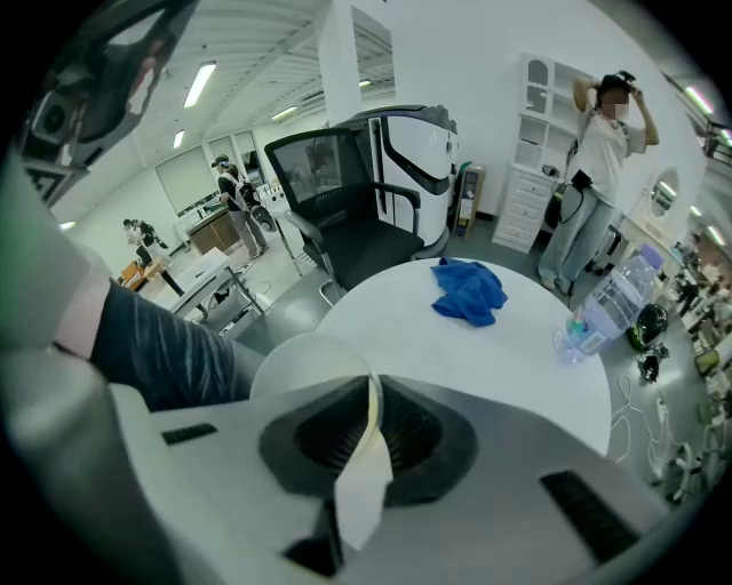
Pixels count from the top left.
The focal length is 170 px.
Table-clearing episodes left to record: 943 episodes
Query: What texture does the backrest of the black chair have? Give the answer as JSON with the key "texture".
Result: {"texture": "mesh"}
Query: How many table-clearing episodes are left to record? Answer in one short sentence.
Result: There are 943 episodes left to record.
Query: Which would the camera see as farther away: point x=426, y=157 or the spot at x=300, y=371? Answer in a sentence.
Result: Point x=426, y=157 is further.
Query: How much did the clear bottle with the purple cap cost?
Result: I can't tell from the photo what the bottle cost.
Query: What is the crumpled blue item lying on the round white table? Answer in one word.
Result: Cloth
